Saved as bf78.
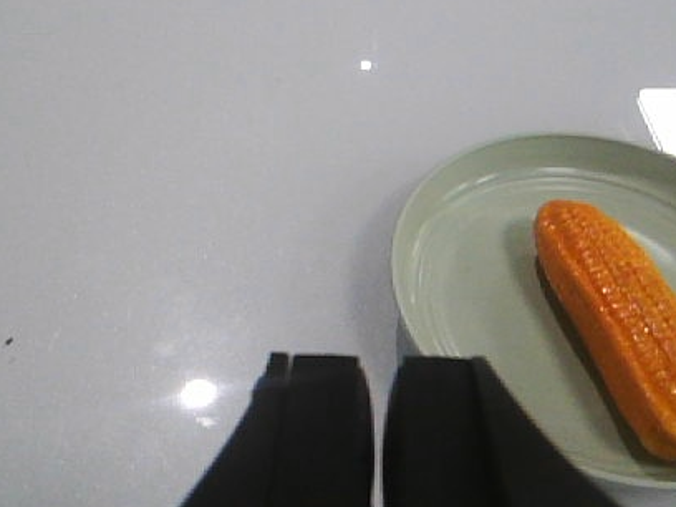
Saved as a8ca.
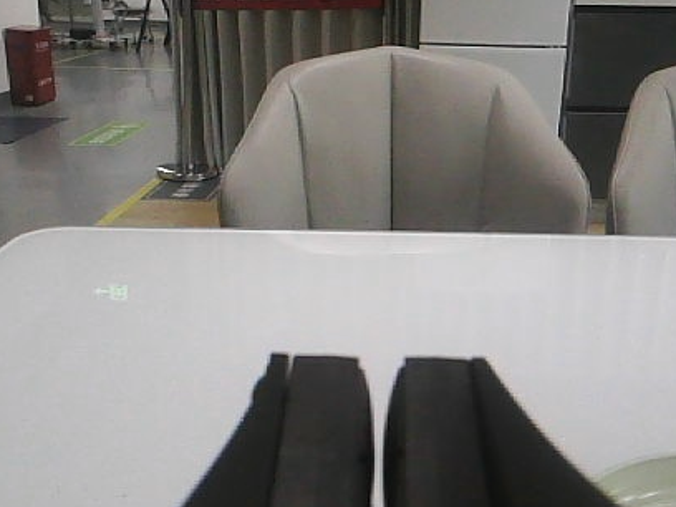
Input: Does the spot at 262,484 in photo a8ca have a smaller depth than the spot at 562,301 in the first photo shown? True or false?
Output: True
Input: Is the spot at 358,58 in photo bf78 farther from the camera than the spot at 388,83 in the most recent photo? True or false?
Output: False
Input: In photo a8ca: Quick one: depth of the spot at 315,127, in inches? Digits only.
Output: 44.6
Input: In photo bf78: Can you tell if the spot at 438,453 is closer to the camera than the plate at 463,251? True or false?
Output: True
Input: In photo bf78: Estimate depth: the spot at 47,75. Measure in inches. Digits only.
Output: 18.7
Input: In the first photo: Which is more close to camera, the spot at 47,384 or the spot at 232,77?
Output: spot at 47,384
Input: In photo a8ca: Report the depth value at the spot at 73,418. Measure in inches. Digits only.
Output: 21.1
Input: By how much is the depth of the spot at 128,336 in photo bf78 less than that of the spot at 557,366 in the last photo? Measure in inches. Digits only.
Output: 9.0
